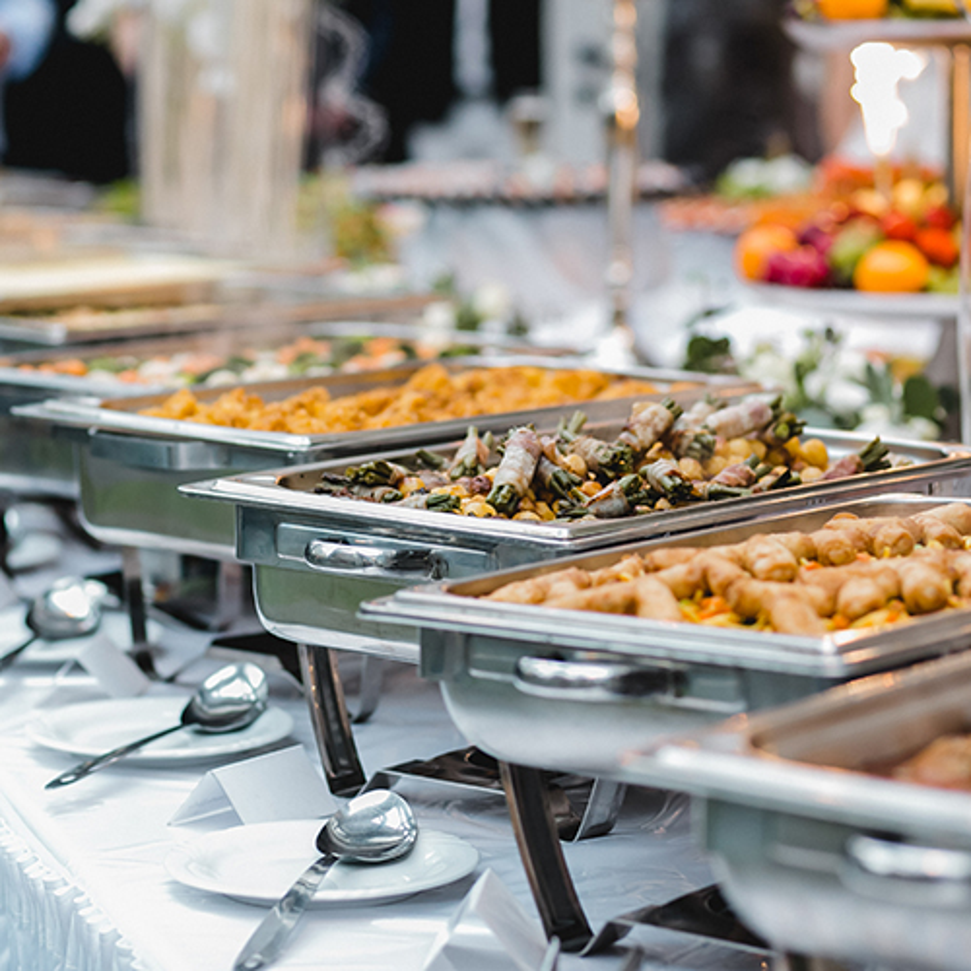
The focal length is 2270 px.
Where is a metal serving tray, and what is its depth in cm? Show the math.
Location: (195, 449)
Endpoints: (78, 478), (748, 385)
Size in pixels = sqrt((748 - 78)^2 + (478 - 385)^2) = 676 px
Actual size ≈ 50.3 cm
Depth = focal length * actual size / size in pixels = 2270 * 50.3 / 676 = 168.9 cm
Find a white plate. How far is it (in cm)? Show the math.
Location: (294, 851)
Endpoints: (166, 863), (472, 867)
Size in pixels = sqrt((472 - 166)^2 + (867 - 863)^2) = 306 px
Actual size ≈ 17.9 cm
Depth = focal length * actual size / size in pixels = 2270 * 17.9 / 306 = 132.8 cm
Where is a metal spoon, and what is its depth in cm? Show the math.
Location: (200, 713)
Endpoints: (45, 787), (265, 680)
Size in pixels = sqrt((265 - 45)^2 + (787 - 680)^2) = 245 px
Actual size ≈ 16.6 cm
Depth = focal length * actual size / size in pixels = 2270 * 16.6 / 245 = 153.8 cm
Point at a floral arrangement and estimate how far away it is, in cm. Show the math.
Location: (837, 383)
Endpoints: (688, 344), (952, 410)
Size in pixels = sqrt((952 - 688)^2 + (410 - 344)^2) = 272 px
Actual size ≈ 24.7 cm
Depth = focal length * actual size / size in pixels = 2270 * 24.7 / 272 = 206.1 cm
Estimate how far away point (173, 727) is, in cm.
155.2
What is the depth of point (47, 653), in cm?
176.0
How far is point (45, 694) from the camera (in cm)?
168.0
